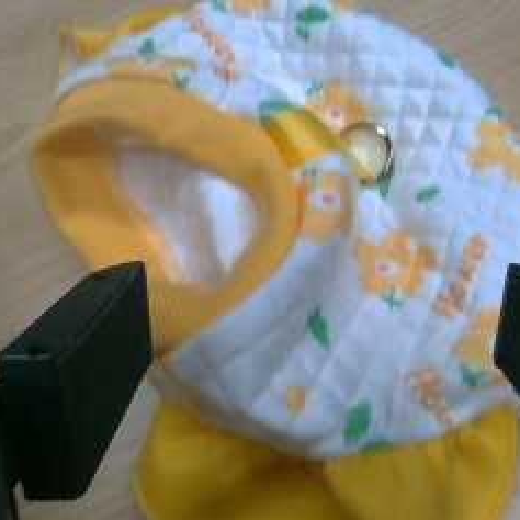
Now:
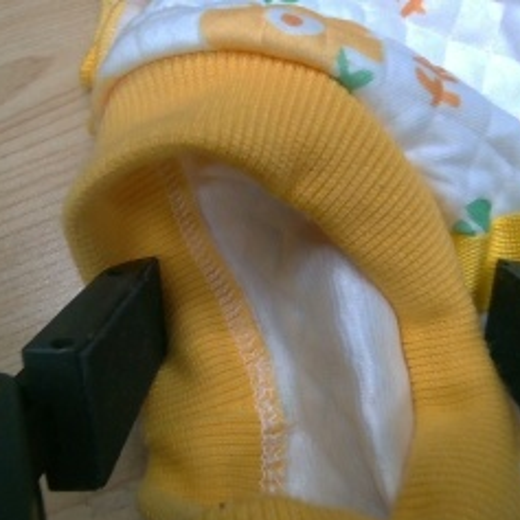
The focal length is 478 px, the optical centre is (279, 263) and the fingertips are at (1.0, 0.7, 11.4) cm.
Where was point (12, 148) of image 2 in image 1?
[10, 176]
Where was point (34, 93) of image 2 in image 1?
[20, 144]
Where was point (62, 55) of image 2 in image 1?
[36, 120]
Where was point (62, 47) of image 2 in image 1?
[36, 115]
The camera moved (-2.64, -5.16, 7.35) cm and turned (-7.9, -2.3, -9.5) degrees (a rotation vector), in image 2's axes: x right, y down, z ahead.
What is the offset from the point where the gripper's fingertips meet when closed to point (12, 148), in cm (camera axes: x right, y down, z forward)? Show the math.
Match in image 1: (10, 176)
Lens distortion: small
Without the rotation = (10, 176) rotated by (7.9, 2.3, 9.5) degrees = (48, 65)
Disparity in y = 65 − 148 = -83 px
Pixels from centre = 65 − 263 = -198 px
Depth = (focal length × move down − pixels from centre × move ahead) / disparity = (478 × (-5.16) − (-198) × 7.35) / (-83) = (-2466.48 − (-1455.3)) / (-83) = -1011.18 / (-83) = 12.2 cm
Right of the camera = (x − centre x) × depth / focal length = (12 − 279) × 12.2 / 478 = -6.8 cm
Down from the camera = (y − centre y) × depth / focal length = (148 − 263) × 12.2 / 478 = -2.9 cm
From the fingertips = (right, down, depth) − fingertips = (-6.8, -2.9, 12.2) − (1.0, 0.7, 11.4) = (-7.8, -3.6, 0.8) cm
Between the fingers? no
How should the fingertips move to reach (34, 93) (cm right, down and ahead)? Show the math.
Match in image 1: (20, 144)
Lens distortion: small
Without the rotation = (20, 144) rotated by (7.9, 2.3, 9.5) degrees = (61, 33)
Disparity in y = 33 − 93 = -60 px
Pixels from centre = 33 − 263 = -230 px
Depth = (focal length × move down − pixels from centre × move ahead) / disparity = (478 × (-5.16) − (-230) × 7.35) / (-60) = (-2466.48 − (-1690.5)) / (-60) = -775.98 / (-60) = 12.9 cm
Right of the camera = (x − centre x) × depth / focal length = (34 − 279) × 12.9 / 478 = -6.6 cm
Down from the camera = (y − centre y) × depth / focal length = (93 − 263) × 12.9 / 478 = -4.6 cm
From the fingertips = (right, down, depth) − fingertips = (-6.6, -4.6, 12.9) − (1.0, 0.7, 11.4) = (-7.6, -5.3, 1.5) cm
Between the fingers? no
